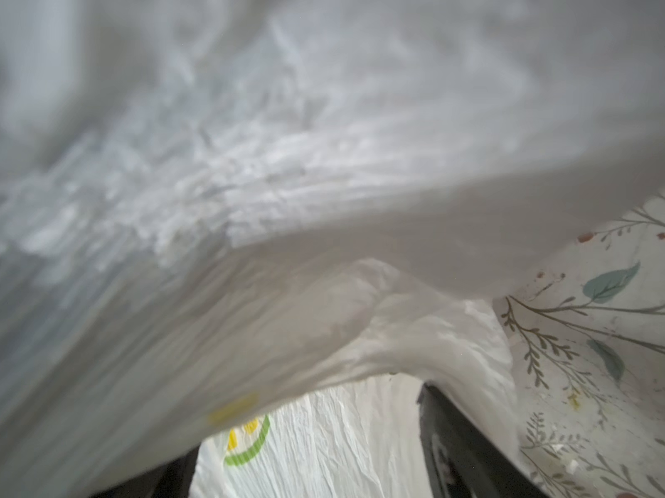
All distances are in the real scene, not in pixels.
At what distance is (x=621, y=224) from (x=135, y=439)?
273mm

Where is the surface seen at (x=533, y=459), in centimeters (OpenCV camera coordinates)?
(14.6, 14.4, 22.0)

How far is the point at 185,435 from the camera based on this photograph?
8.2 centimetres

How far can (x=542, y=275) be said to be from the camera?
21.9 centimetres

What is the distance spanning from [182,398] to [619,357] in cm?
25.2

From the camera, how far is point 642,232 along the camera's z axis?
18.7 centimetres

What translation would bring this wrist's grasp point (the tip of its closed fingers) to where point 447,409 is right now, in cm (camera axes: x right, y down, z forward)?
(4.0, -0.6, -1.3)

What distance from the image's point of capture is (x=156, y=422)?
78mm

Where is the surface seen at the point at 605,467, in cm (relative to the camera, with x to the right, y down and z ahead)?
(17.3, 13.0, 19.4)

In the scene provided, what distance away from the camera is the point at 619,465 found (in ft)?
0.625

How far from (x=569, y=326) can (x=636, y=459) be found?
0.244 feet

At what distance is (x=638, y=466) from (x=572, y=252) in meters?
0.123

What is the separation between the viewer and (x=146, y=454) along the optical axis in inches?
2.57

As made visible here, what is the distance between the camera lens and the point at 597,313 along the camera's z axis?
0.199m

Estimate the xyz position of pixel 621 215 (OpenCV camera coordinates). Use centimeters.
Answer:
(18.7, -2.1, 19.6)

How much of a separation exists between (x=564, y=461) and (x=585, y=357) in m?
0.070

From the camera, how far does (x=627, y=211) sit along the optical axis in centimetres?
19.4

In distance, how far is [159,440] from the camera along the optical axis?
0.072 m
